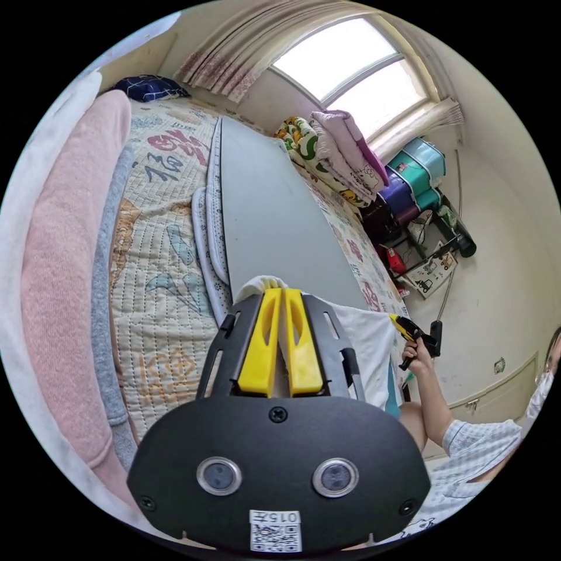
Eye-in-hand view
(1) From this vantage point, how far off is point <394, 224>?
Solution: 190.1 cm from the camera.
(2) Say which is nearer to the lens: point <321, 263> or point <219, 284>.
Solution: The closer one is point <219, 284>.
(3) I'm trying to tell which is farther from the camera, point <220, 279> or point <329, 234>.
Solution: The farther one is point <329, 234>.
(4) At what distance from the camera does point <175, 175> appear?
Solution: Roughly 27.9 cm.
(5) What's the depth to point <204, 409>?
Solution: 4.5 cm, roughly.
(6) How far would I have to move to get from point <219, 284> to point <321, 263> in a straight line?
Solution: About 29.4 cm, straight-line.
